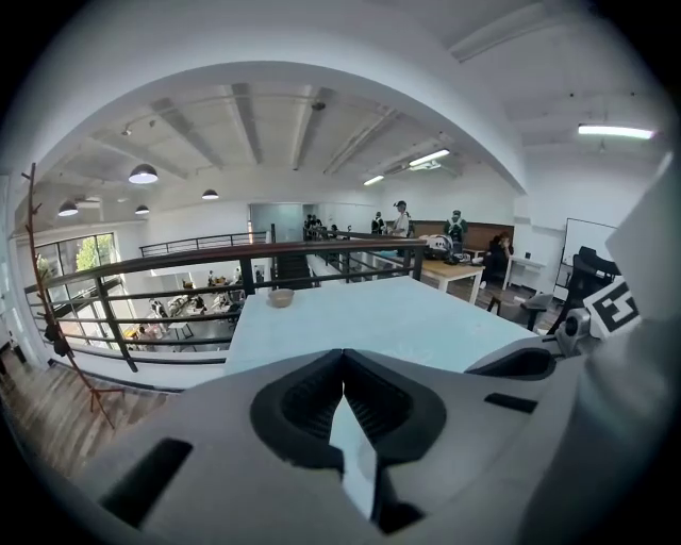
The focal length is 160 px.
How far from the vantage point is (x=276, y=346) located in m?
0.431

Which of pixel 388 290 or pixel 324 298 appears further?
pixel 388 290

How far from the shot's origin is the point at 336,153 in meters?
4.563

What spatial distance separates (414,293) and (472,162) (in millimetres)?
5122

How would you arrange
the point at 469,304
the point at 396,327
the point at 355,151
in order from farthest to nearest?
the point at 355,151 > the point at 469,304 > the point at 396,327

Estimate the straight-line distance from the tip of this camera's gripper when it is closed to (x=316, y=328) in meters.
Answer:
0.452

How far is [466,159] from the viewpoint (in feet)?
10.293

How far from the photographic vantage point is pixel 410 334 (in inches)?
19.57

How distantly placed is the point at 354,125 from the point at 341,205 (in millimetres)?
3005

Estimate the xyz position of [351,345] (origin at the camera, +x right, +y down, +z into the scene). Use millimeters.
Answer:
(35, 221, 454)

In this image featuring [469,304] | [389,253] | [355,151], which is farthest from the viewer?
[355,151]

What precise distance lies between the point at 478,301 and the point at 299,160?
6.547 meters

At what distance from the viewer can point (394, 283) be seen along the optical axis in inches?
37.76

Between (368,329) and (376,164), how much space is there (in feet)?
20.515

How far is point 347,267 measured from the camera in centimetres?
287.3

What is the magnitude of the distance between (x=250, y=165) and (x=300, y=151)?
6.269 ft

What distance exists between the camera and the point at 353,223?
6.055m

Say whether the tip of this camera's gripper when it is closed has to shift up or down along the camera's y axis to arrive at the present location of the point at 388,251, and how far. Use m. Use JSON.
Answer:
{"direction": "up", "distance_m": 0.321}

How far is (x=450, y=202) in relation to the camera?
4138 millimetres

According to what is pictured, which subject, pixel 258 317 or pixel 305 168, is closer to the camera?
pixel 258 317

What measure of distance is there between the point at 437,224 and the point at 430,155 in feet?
7.249

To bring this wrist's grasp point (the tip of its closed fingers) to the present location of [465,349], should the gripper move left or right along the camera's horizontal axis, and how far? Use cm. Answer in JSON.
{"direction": "right", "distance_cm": 38.4}

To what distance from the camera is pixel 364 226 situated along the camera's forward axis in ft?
20.034

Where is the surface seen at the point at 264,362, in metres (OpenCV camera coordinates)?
(-0.199, 0.240, 0.368)

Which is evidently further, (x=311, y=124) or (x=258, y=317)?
(x=311, y=124)

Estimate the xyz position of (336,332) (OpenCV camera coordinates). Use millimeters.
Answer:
(-11, 203, 513)

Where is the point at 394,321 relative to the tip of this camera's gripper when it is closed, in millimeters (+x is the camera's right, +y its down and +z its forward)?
(196, 136, 463)
